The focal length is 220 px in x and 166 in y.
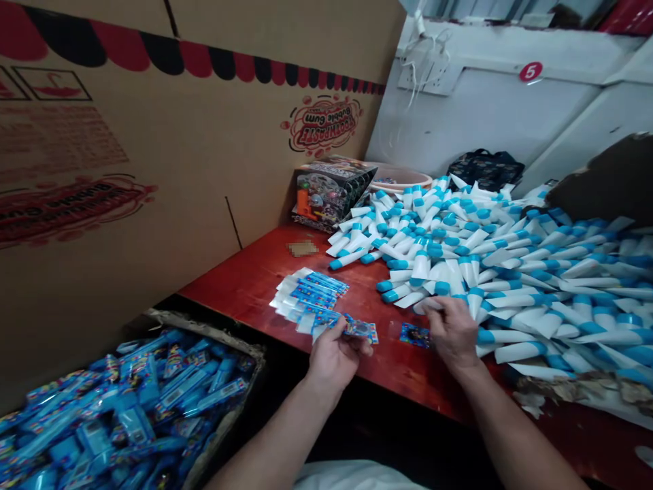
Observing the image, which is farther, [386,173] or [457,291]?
[386,173]

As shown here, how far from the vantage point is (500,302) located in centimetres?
38.5

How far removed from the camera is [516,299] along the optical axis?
1.253 ft

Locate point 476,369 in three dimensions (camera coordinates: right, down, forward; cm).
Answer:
(20.3, 22.4, 26.9)

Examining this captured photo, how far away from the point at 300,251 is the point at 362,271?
0.544ft

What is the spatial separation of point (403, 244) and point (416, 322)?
257mm

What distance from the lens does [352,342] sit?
34.1 cm

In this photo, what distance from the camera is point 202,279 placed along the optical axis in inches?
18.50

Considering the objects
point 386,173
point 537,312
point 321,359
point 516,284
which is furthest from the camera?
point 386,173

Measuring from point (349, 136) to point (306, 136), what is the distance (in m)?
0.264

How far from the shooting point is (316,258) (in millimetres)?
529

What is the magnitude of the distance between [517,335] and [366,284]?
0.297 metres

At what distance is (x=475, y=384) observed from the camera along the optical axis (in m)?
0.258

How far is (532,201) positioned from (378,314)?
2.078ft

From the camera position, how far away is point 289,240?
580mm

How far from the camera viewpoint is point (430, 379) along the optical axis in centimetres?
32.6

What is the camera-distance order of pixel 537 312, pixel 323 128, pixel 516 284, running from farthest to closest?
pixel 323 128 > pixel 516 284 > pixel 537 312

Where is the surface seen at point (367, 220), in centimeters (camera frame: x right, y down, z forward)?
(11.7, -9.1, 60.8)

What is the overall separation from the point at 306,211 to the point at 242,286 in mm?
304

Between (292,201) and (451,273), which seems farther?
(292,201)

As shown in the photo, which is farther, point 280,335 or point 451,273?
point 451,273

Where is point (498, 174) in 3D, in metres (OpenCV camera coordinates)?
(0.560, -0.306, 0.650)

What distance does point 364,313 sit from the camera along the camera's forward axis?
424 mm
